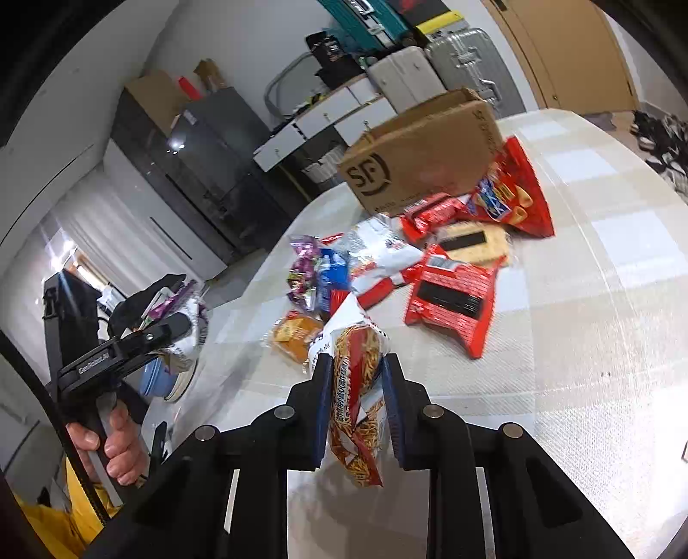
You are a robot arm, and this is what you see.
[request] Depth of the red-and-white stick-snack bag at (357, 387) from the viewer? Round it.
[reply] 0.11 metres.
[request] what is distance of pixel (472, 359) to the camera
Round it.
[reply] 0.18 metres or so.
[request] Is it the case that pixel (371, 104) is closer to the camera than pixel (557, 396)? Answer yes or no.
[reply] no
